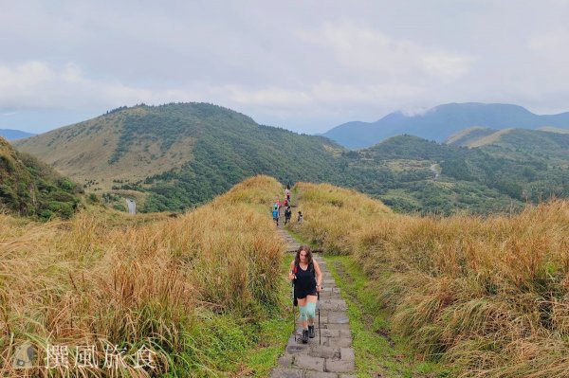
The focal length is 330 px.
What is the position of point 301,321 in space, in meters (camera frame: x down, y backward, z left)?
(2.20, -5.46, -0.28)

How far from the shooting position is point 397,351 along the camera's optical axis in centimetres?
513

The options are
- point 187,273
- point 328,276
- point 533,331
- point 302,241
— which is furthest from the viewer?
point 302,241

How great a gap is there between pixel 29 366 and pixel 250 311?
3488 millimetres

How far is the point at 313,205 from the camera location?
19.5m

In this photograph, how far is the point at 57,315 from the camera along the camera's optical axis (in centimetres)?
314

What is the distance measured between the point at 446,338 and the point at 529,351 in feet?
3.70

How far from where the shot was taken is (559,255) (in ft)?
15.4

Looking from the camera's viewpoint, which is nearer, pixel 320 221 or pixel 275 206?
pixel 320 221

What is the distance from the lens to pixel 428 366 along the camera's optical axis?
14.9 feet

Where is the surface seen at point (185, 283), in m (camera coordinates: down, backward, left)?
(1.27, -4.42, 1.33)

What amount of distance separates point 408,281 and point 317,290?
198 centimetres

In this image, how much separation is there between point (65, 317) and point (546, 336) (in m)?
5.25

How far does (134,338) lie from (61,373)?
738 mm

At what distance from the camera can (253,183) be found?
1023 inches

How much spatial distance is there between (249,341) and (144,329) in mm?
1993

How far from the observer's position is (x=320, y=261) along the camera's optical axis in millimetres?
10797

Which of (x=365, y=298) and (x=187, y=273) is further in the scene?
(x=365, y=298)

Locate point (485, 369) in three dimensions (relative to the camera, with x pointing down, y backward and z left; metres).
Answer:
(2.07, -3.75, -2.29)

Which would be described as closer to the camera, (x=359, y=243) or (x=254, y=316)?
(x=254, y=316)

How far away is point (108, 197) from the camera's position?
249 ft

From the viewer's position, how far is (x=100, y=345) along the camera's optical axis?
3.20 m

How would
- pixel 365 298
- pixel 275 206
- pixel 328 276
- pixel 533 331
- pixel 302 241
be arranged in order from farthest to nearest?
pixel 275 206, pixel 302 241, pixel 328 276, pixel 365 298, pixel 533 331
